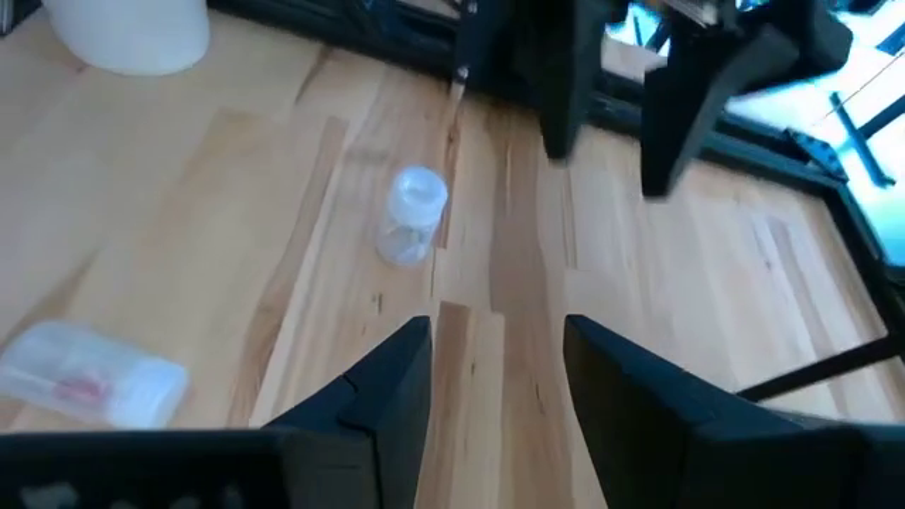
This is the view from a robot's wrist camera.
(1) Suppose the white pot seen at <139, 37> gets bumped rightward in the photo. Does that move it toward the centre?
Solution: Yes
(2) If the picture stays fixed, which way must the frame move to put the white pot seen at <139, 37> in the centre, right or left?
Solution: Left
